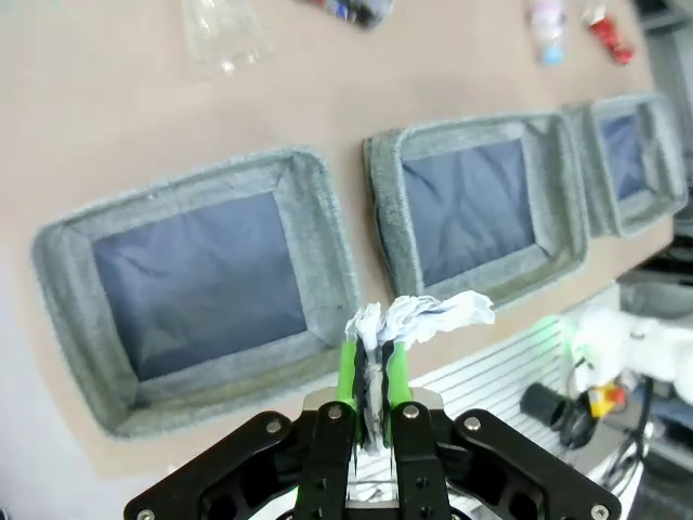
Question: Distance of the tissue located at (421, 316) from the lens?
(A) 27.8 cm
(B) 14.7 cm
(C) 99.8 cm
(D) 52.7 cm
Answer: B

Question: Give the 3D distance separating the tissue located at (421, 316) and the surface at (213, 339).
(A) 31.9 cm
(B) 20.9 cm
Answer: A

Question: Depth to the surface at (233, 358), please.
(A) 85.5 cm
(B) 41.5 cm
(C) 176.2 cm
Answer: B

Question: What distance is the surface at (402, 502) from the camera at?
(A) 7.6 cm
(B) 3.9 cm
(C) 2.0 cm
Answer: A

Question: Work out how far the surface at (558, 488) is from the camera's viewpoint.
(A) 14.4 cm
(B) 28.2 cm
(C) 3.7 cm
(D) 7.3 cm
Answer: D

